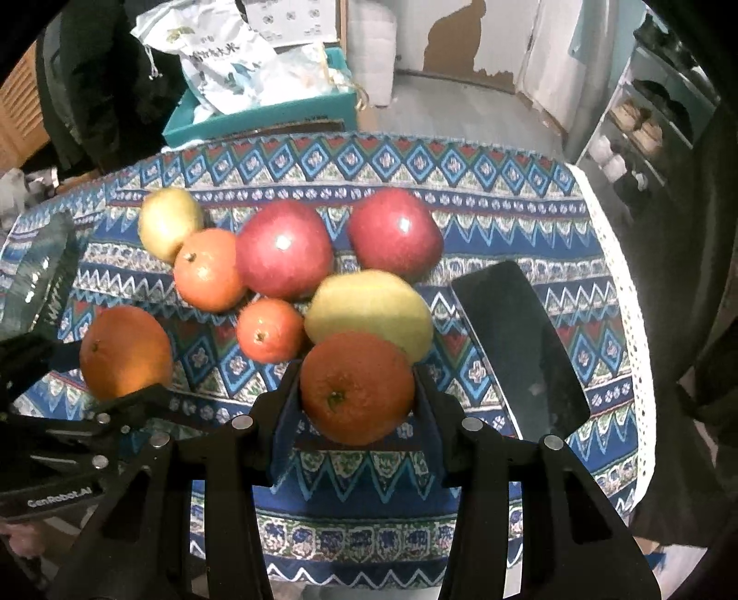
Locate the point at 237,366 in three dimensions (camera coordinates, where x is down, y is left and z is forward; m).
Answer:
(0.051, 0.090, 0.197)

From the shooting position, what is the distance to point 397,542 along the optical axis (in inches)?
4.96

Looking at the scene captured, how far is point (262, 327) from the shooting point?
0.557 ft

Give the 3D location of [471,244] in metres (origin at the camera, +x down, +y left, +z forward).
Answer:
(-0.049, -0.105, 0.242)

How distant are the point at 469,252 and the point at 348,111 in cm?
33.9

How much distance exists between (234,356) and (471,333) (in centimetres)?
18.4

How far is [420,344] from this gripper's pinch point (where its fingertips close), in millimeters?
50

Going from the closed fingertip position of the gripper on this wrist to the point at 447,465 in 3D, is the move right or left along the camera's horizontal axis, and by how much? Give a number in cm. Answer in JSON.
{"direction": "right", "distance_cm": 2.3}

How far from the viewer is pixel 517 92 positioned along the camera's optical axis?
3.743ft

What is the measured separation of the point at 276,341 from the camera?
6.67 inches

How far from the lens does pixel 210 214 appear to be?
253mm

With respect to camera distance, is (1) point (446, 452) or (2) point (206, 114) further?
(2) point (206, 114)

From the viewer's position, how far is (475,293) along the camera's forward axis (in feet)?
0.698

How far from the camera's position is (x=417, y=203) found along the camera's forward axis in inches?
7.06

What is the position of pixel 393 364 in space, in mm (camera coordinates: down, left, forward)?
(23, -13, 97)

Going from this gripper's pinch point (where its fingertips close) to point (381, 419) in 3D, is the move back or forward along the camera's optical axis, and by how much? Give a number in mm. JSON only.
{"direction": "back", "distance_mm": 40}

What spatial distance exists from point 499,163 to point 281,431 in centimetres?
32.2

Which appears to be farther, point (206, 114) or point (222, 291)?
point (206, 114)

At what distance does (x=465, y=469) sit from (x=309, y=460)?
13.2 centimetres

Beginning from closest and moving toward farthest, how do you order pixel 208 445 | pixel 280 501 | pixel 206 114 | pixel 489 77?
pixel 208 445 → pixel 280 501 → pixel 206 114 → pixel 489 77

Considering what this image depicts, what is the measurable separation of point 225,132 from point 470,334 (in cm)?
47.5

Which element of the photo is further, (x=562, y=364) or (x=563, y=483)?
(x=562, y=364)

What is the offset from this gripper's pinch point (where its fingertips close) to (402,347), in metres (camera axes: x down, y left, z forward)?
(-0.009, -0.025, 0.028)

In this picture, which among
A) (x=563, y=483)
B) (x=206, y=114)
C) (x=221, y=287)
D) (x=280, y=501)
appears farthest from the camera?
(x=206, y=114)

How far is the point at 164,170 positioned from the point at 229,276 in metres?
0.222

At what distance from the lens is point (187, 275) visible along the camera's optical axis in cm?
17.4

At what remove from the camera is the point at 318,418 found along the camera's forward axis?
9.3 cm
